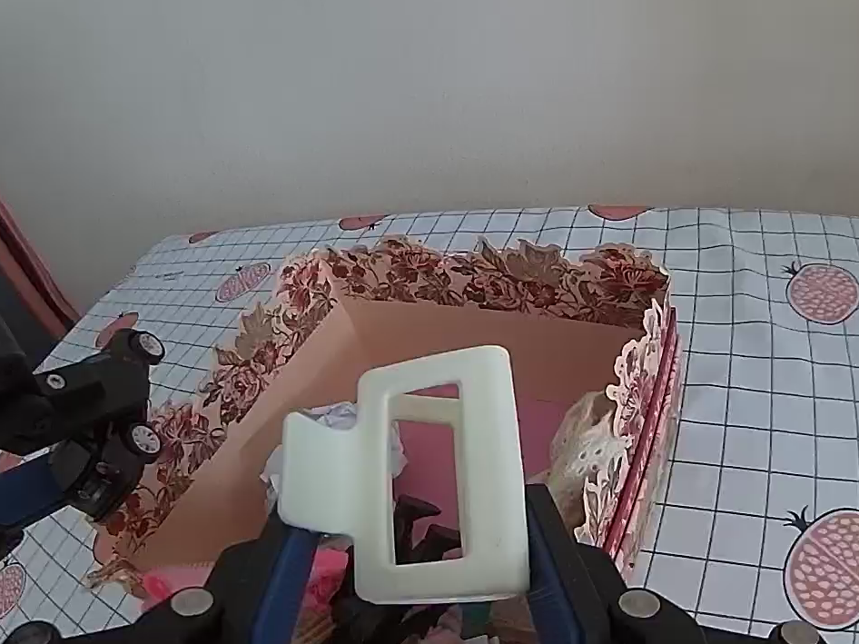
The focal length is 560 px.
<question>Would a ruler show the cream plastic hair clip at [335, 473] as wider than 30 mm?
a) Yes
b) No</question>
<answer>a)</answer>
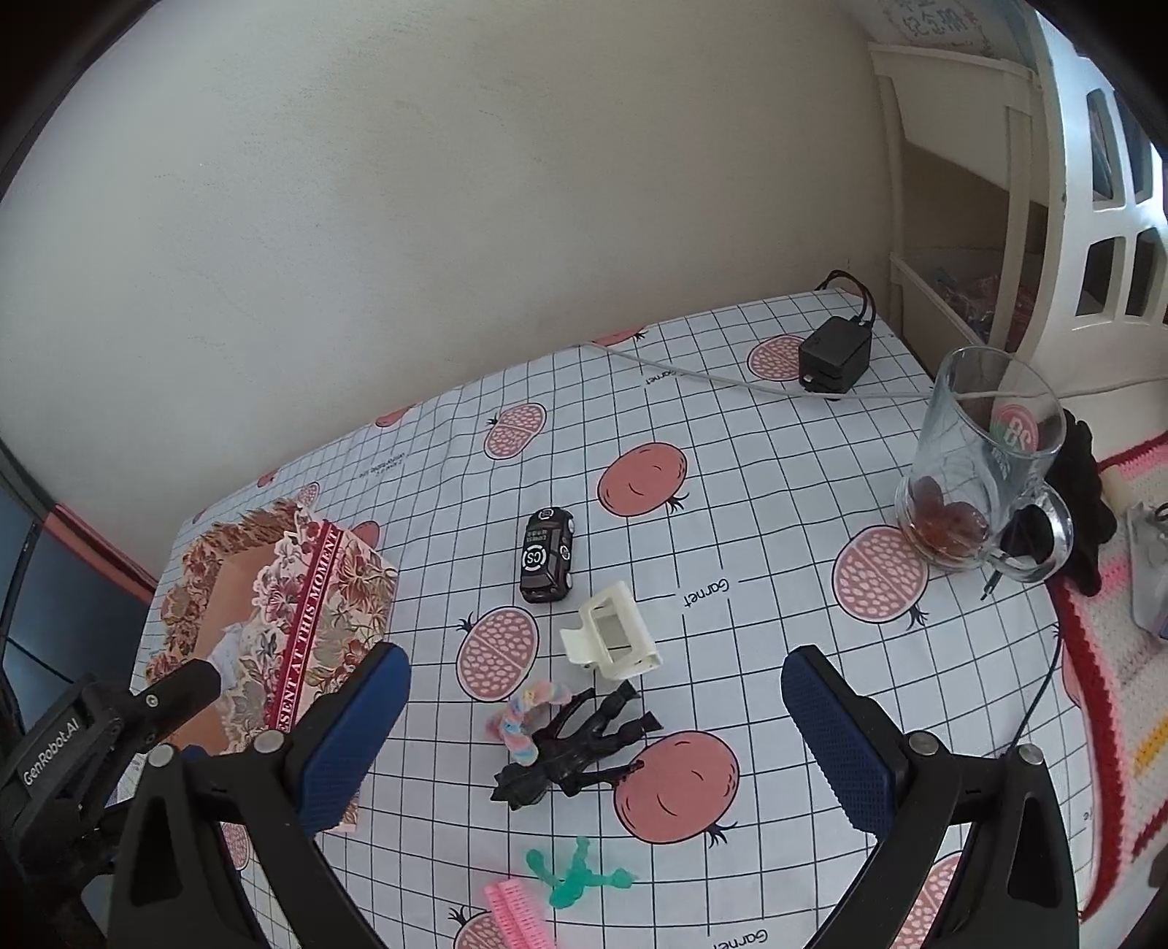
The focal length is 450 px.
<question>Would a ruler show the small black toy car at [545, 558] as wider than 80 mm?
a) No
b) Yes</question>
<answer>a)</answer>
